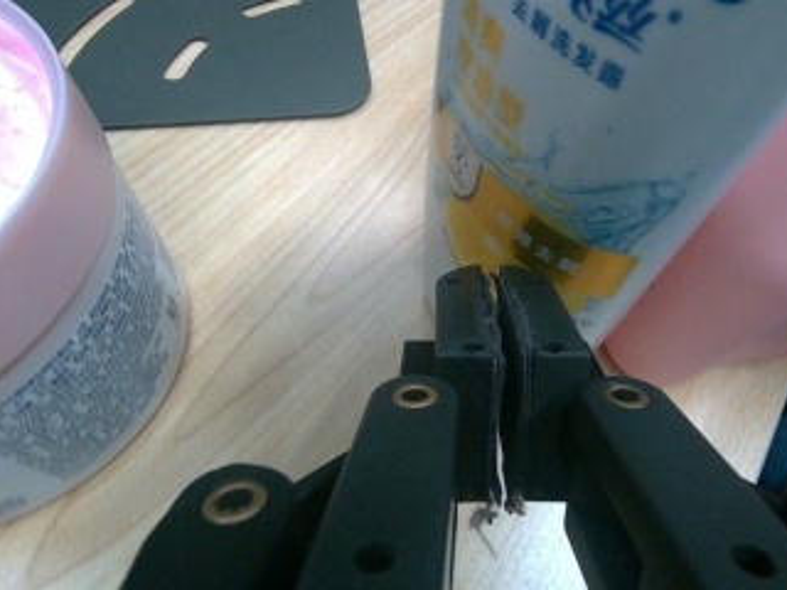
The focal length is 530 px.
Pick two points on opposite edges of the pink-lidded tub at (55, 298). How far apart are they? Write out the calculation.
Physical size ≈ 9.3 cm
Opposite edges: (52, 47), (52, 497)
Size in pixels = 497 - 47 = 450 px
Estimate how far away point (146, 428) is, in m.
0.130
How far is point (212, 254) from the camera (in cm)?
15.7
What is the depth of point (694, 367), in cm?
14.2
